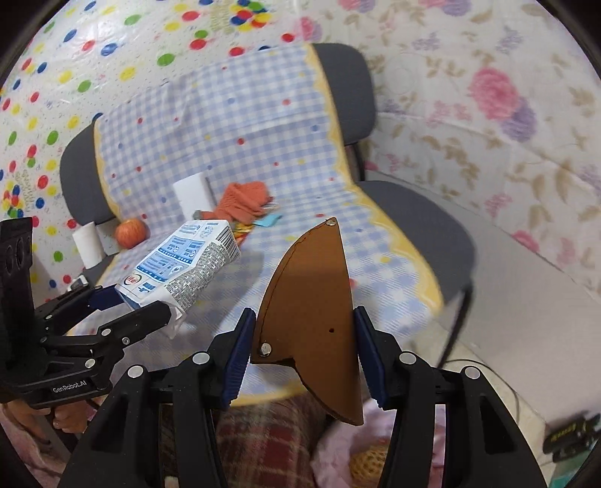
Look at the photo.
So how far away from us is pixel x=168, y=210 in this picture, in centimetres? Round it.
46 centimeters
Quick one: depth of the apple at x=130, y=233, in centimetres? Round it.
42 centimeters
Please tell me the depth of the orange glove at x=244, y=203 as seen from the camera. Use centimetres. Round it.
39 centimeters
Can you tell how far pixel x=302, y=303 is from the camera, in centimetres? Round it.
12 centimeters
Is pixel x=206, y=168 or is pixel x=467, y=282 the farther one from the camera?
Pixel x=206, y=168
